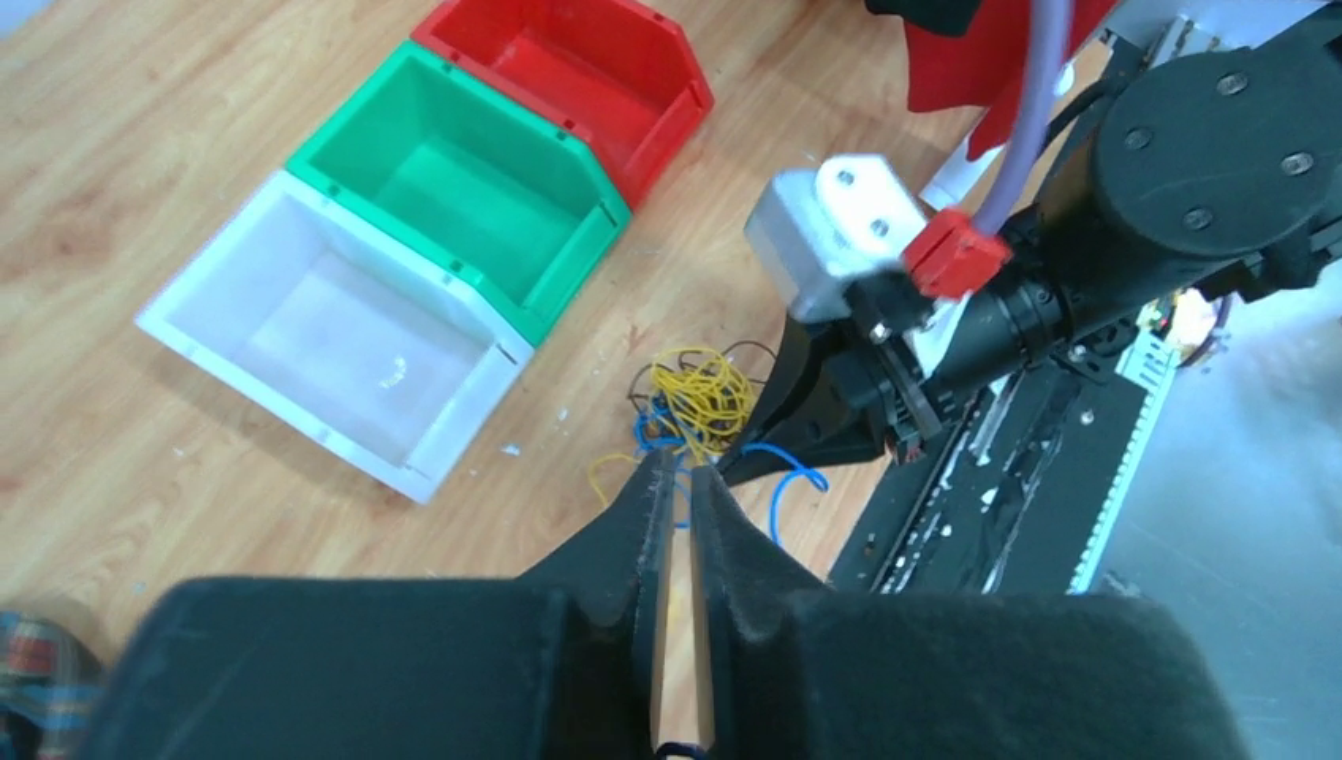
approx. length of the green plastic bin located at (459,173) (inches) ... 7.3
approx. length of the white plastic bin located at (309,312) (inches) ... 7.3
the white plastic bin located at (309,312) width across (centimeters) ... 11.9
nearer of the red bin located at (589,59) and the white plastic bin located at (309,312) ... white plastic bin
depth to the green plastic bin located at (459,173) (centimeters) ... 50.8
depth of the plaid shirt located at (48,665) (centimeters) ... 36.3
